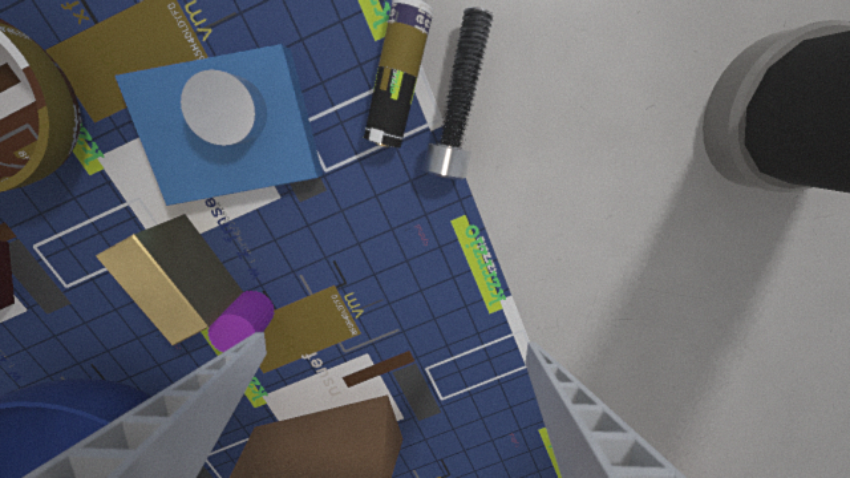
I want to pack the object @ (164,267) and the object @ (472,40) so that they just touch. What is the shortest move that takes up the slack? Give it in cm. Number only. 13.8
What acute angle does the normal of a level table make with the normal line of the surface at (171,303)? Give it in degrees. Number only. 0
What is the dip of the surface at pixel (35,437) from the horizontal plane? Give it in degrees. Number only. 47
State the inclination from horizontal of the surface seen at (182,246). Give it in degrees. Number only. 90
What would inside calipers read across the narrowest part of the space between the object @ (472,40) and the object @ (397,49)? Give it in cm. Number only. 1.4
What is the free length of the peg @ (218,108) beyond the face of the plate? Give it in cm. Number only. 1.7
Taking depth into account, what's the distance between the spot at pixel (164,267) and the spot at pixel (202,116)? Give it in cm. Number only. 7.8
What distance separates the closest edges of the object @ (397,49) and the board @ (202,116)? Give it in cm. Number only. 2.9
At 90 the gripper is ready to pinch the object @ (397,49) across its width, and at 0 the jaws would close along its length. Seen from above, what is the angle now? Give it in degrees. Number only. 77
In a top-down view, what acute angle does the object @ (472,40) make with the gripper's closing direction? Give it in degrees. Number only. 80
